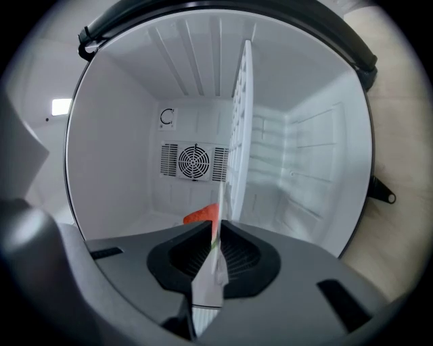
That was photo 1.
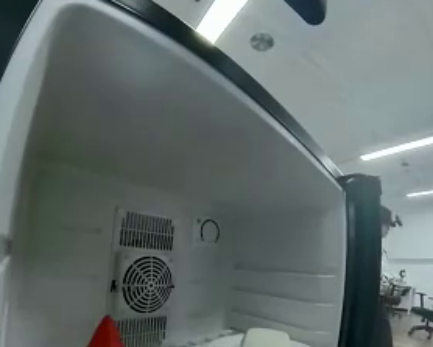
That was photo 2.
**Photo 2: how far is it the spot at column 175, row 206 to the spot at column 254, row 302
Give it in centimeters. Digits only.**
21.1

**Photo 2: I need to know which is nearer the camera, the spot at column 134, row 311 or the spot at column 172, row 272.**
spot at column 134, row 311

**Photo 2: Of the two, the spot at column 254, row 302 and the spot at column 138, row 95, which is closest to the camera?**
spot at column 138, row 95

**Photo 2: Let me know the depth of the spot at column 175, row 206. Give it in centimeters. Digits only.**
36.2

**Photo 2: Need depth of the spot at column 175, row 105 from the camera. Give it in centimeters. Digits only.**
16.5

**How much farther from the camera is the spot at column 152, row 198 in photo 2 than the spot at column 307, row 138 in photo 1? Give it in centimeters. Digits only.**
15.9

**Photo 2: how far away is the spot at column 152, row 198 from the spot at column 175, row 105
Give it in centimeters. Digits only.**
19.8

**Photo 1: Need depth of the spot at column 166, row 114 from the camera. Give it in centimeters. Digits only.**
24.9

